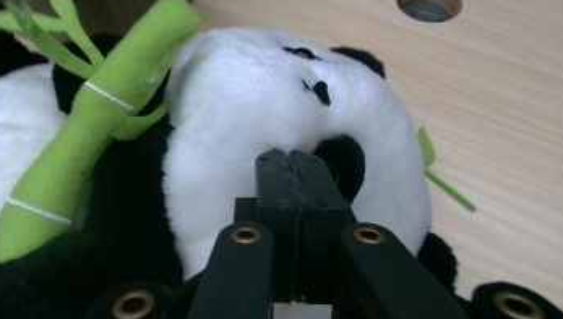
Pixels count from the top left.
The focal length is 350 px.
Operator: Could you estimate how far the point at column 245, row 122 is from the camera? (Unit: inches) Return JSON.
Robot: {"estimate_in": 4.3}
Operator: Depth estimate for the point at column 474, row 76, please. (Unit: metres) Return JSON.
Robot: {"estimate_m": 0.250}
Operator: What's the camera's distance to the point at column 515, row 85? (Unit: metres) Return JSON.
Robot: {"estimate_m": 0.246}
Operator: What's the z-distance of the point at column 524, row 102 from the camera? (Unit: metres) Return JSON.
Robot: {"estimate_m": 0.239}
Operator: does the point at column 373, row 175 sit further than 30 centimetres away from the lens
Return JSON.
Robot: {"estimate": false}
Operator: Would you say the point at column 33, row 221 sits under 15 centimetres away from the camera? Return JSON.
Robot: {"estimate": true}
